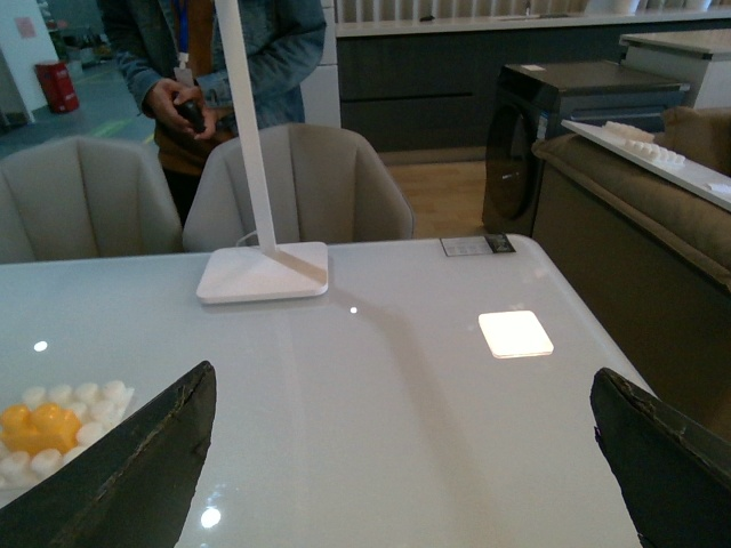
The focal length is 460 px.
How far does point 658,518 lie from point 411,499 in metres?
0.416

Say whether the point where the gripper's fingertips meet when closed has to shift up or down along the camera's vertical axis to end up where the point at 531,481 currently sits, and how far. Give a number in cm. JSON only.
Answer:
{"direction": "down", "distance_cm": 18.6}

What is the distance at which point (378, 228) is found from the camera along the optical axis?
1053 millimetres

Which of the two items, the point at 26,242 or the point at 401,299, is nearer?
the point at 401,299

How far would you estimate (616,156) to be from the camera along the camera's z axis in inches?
57.23

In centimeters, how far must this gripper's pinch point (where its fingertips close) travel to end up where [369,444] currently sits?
44.4

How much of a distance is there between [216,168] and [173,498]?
3.200ft

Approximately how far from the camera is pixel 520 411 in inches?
21.53

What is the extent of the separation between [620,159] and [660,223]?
0.342 m

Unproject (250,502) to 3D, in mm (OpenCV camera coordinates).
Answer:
(-116, 226, 456)

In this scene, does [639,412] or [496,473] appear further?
[496,473]

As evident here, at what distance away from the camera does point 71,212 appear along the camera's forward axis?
1.031m

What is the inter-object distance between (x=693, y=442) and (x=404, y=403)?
50.4 cm

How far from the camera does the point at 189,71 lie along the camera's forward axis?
1.055 m

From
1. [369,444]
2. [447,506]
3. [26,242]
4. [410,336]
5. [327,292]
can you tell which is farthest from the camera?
[26,242]

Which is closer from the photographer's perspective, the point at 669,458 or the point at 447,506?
the point at 669,458

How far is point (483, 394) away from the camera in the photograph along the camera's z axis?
1.876 feet

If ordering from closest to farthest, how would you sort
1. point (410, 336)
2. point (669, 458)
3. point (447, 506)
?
1. point (669, 458)
2. point (447, 506)
3. point (410, 336)

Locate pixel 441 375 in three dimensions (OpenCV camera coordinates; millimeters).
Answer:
(101, 127, 603)

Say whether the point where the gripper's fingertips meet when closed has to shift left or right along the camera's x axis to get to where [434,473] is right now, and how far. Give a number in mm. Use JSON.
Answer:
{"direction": "right", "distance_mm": 65}

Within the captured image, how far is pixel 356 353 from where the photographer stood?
0.644 meters

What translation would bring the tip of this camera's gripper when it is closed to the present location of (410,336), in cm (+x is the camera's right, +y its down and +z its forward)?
(5.8, 6.1, 57.0)

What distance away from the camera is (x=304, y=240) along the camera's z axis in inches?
44.27

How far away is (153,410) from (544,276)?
799 millimetres

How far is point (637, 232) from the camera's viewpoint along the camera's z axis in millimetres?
1305

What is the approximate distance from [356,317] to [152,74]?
0.816 m

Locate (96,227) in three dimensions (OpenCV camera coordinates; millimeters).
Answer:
(-628, -121, 1054)
